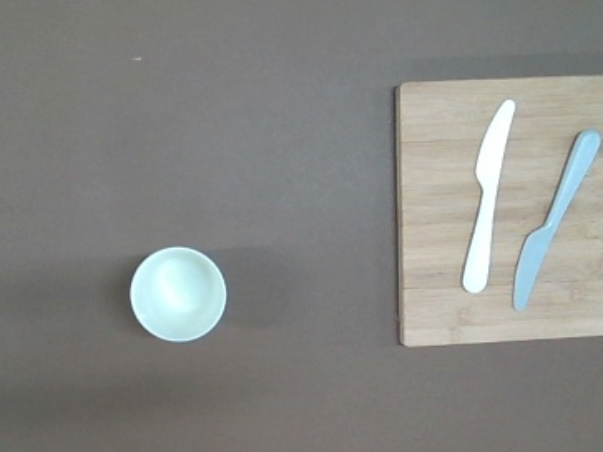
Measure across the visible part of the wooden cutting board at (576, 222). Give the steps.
True span ≈ 23.8 cm
Endpoints: (573, 76), (580, 335)
Span in pixels = √((580 - 573)² + (335 - 76)²) = 259 px
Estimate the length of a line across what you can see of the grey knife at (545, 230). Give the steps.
True span ≈ 16.7 cm
Endpoints: (513, 299), (592, 131)
Span in pixels = √((592 - 513)² + (299 - 131)²) = 186 px
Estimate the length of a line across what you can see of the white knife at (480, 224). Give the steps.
True span ≈ 16.9 cm
Endpoints: (470, 291), (500, 104)
Span in pixels = √((500 - 470)² + (291 - 104)²) = 189 px
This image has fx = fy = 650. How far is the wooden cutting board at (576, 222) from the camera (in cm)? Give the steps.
Depth = focal length · true span / span in pixels = 650 · 23.8 / 259 = 59.7 cm
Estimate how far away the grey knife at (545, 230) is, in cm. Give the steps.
Depth = focal length · true span / span in pixels = 650 · 16.7 / 186 = 58.4 cm
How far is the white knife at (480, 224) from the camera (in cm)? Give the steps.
Depth = focal length · true span / span in pixels = 650 · 16.9 / 189 = 58.1 cm
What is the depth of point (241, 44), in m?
0.563
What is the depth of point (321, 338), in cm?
60.8
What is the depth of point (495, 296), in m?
0.598
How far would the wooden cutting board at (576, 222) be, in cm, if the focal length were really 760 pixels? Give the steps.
Depth = focal length · true span / span in pixels = 760 · 23.8 / 259 = 69.8 cm
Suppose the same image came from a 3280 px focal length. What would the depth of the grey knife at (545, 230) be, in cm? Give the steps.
Depth = focal length · true span / span in pixels = 3280 · 16.7 / 186 = 294.5 cm
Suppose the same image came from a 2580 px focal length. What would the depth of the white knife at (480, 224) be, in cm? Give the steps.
Depth = focal length · true span / span in pixels = 2580 · 16.9 / 189 = 230.7 cm
